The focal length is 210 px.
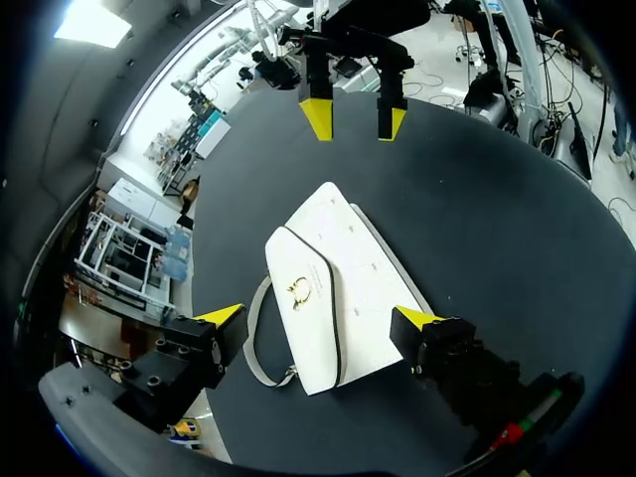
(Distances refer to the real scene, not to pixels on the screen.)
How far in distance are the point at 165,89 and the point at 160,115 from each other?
0.671 m

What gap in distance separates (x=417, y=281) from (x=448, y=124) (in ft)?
0.776

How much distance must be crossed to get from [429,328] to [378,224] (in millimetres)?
196

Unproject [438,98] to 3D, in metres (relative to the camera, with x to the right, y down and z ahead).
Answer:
(1.014, -1.158, 1.265)

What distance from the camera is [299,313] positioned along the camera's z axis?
0.201 m

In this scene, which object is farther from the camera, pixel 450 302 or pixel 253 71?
pixel 253 71

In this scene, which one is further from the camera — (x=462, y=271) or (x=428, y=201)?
(x=428, y=201)

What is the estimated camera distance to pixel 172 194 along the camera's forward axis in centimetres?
434.8

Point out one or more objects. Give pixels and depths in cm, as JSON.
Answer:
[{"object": "clasp", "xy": [296, 292], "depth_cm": 21.4}]

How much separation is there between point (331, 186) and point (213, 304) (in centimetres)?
36.8

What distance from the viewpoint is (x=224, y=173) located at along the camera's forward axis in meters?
0.782

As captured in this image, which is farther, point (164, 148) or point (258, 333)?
point (164, 148)

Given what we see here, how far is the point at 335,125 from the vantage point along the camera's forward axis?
0.413 m

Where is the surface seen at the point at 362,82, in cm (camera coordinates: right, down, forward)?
(43.1, -149.2, 160.9)

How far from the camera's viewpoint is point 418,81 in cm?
147.7

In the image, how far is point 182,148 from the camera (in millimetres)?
3921

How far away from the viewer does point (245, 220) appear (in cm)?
46.7

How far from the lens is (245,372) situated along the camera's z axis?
0.275 metres
